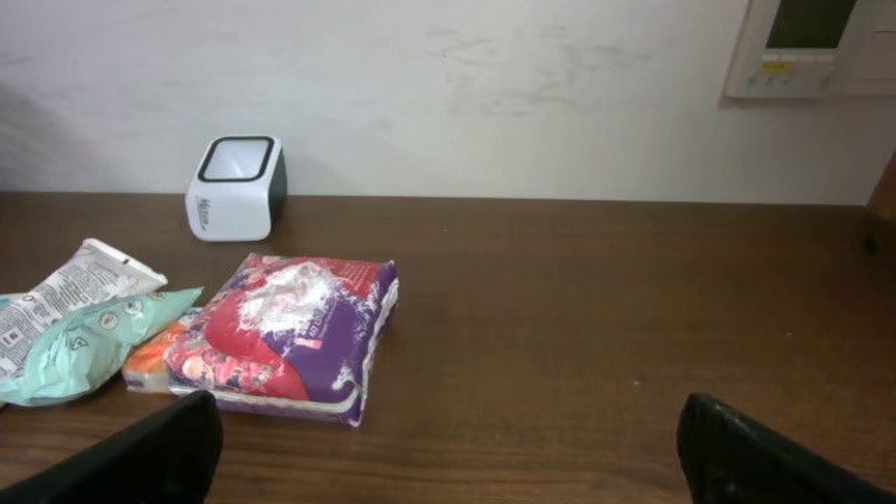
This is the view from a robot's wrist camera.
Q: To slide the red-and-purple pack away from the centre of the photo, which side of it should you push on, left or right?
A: right
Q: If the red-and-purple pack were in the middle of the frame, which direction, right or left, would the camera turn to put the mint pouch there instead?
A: left
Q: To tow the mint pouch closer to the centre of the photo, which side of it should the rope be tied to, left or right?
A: right
